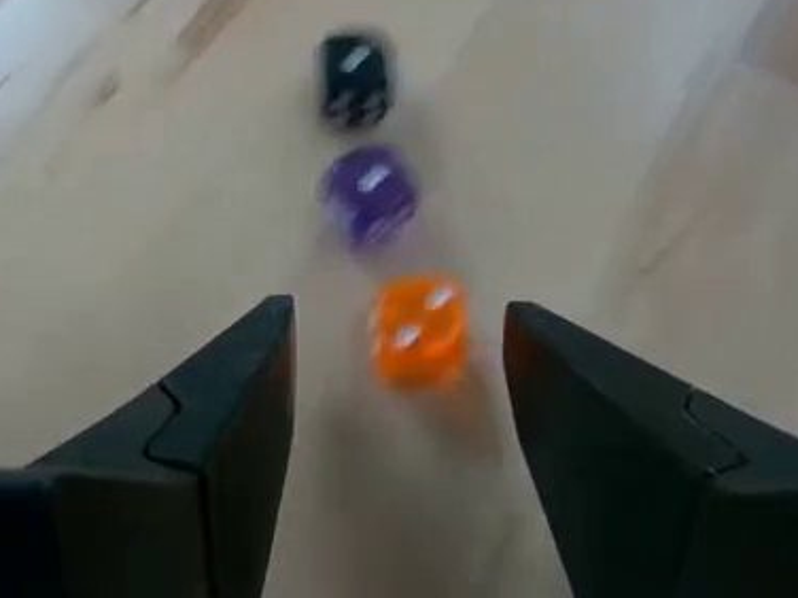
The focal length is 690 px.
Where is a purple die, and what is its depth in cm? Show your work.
Pixel: (368, 185)
Edges: (344, 155), (396, 233)
Size in the image = √((396 - 344)² + (233 - 155)²) = 94 px
Physical size ≈ 1.7 cm
Depth = focal length × physical size / size in the image = 690 × 1.7 / 94 = 12.5 cm
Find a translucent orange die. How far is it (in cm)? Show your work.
Pixel: (421, 321)
Edges: (418, 276), (418, 384)
Size in the image = 384 - 276 = 108 px
Physical size ≈ 1.8 cm
Depth = focal length × physical size / size in the image = 690 × 1.8 / 108 = 11.5 cm
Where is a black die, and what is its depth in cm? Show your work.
Pixel: (355, 56)
Edges: (353, 32), (358, 127)
Size in the image = √((358 - 353)² + (127 - 32)²) = 95 px
Physical size ≈ 1.8 cm
Depth = focal length × physical size / size in the image = 690 × 1.8 / 95 = 13.1 cm
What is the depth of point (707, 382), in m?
0.118
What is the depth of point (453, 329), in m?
0.110
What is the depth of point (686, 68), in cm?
14.7
